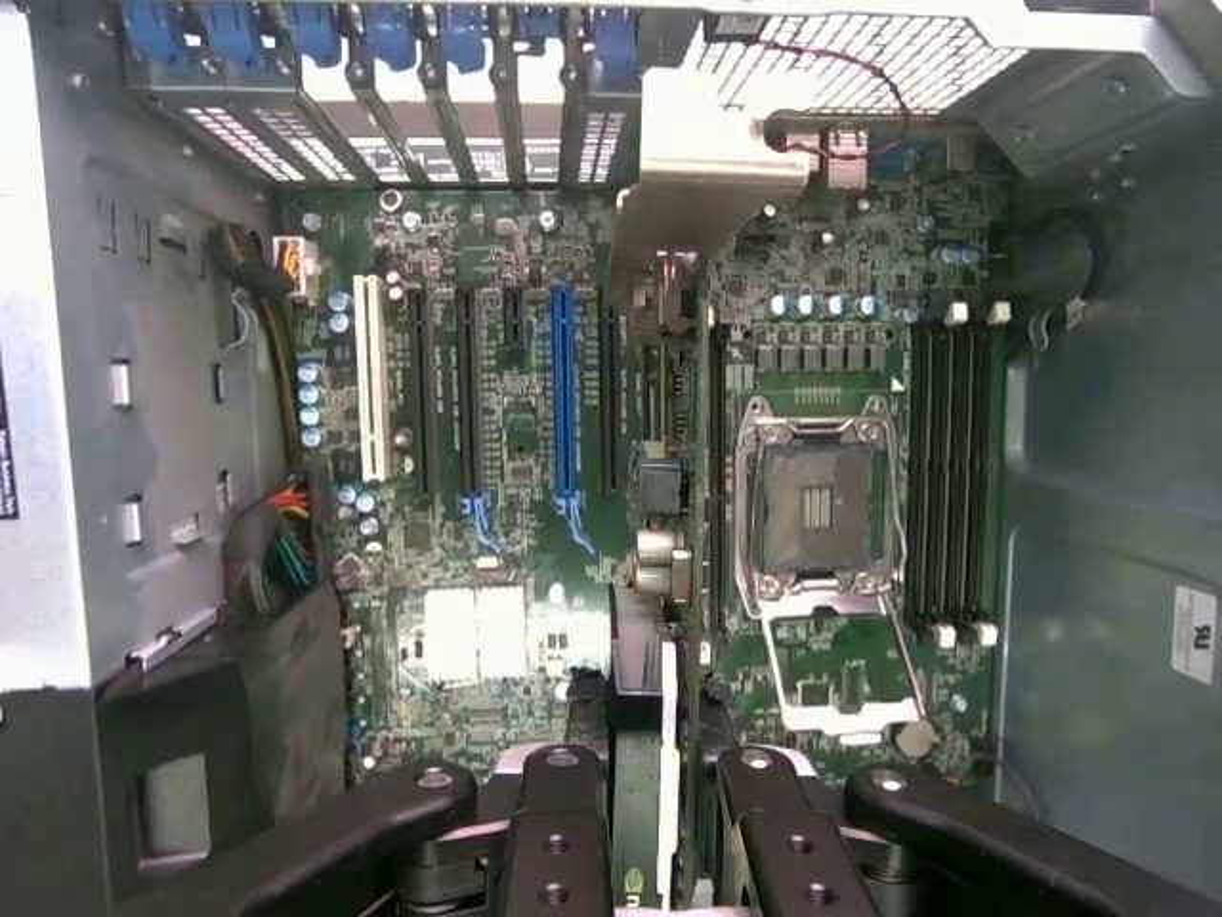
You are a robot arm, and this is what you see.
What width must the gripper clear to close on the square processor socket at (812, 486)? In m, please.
~0.053 m
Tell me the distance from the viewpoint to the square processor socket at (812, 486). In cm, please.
~34.6 cm
